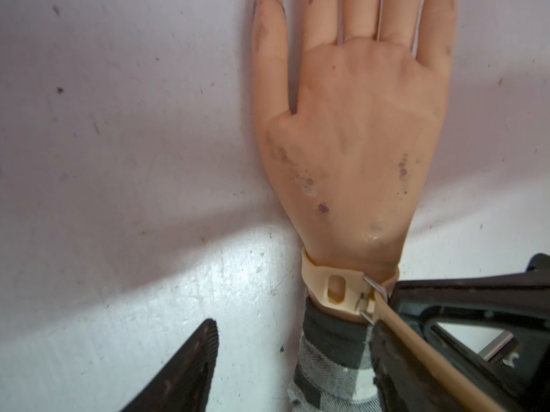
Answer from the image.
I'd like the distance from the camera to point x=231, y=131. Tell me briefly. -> In this image, the depth of point x=231, y=131 is roughly 113 millimetres.
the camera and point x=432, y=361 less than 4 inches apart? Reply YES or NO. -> YES
